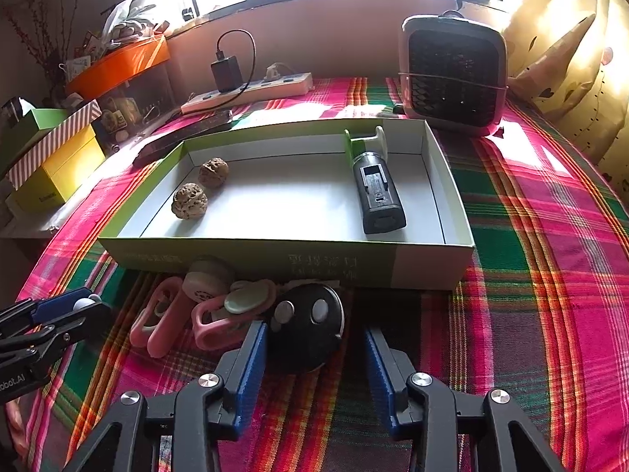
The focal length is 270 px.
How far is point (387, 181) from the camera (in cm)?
16.2
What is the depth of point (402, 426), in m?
0.062
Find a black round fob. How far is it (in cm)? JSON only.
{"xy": [307, 326], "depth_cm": 10.5}
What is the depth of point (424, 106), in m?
0.235
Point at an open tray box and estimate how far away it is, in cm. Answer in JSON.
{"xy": [459, 211], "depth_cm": 12.4}
